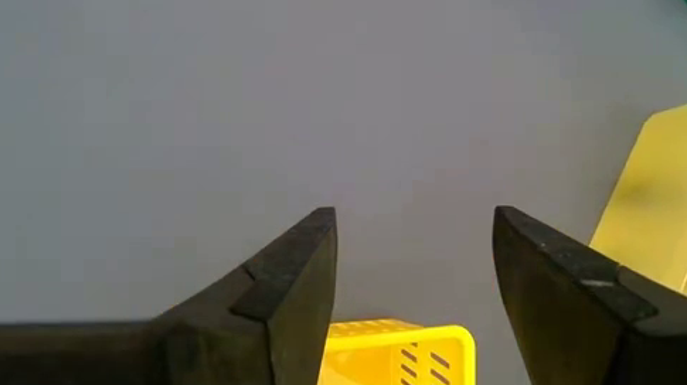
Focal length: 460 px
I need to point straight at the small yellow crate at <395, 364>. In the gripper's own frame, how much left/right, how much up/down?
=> left: 0.1 cm, down: 12.0 cm
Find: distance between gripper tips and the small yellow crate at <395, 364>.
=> 14.2 cm
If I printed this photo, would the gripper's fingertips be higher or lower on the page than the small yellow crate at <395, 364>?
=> higher
